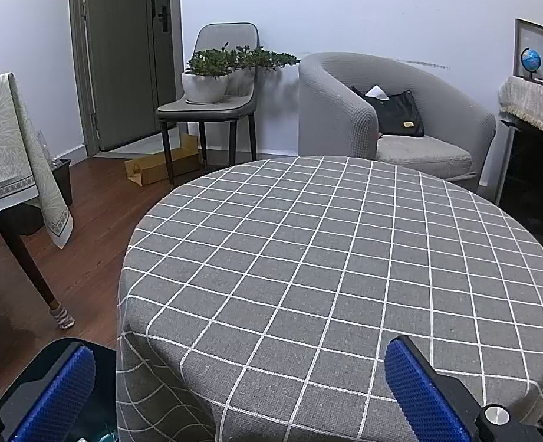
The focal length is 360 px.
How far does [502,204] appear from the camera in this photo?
4.813 feet

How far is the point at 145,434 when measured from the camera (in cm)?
29.7

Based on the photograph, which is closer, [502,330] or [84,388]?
[84,388]

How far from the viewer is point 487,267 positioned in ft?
1.064

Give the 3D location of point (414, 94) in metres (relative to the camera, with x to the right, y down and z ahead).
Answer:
(0.648, -0.564, 1.465)

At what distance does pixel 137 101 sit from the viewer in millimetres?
2605

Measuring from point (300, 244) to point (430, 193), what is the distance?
244mm

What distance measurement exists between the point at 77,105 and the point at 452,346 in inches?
104.33

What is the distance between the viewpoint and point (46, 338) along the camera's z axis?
2.836 ft

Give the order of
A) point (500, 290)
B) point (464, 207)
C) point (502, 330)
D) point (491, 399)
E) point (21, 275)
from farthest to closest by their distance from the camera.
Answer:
point (21, 275) > point (464, 207) > point (500, 290) > point (502, 330) > point (491, 399)

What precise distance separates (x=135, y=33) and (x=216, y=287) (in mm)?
2771

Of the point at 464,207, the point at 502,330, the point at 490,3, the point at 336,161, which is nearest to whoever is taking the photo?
the point at 502,330

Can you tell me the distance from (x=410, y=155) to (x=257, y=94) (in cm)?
99.8

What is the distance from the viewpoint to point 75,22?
6.433ft

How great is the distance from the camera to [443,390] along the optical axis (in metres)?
0.079

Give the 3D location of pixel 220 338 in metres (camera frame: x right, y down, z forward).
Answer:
(-0.035, 0.083, 0.245)

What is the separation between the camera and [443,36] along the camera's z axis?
1453 millimetres

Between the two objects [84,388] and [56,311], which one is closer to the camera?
[84,388]

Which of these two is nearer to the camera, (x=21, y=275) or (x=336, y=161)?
(x=336, y=161)

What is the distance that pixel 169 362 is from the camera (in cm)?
23.1

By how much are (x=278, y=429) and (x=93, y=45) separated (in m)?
2.702

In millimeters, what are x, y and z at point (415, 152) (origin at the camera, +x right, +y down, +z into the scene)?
(518, -246, 1214)

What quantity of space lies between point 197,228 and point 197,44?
5.527ft
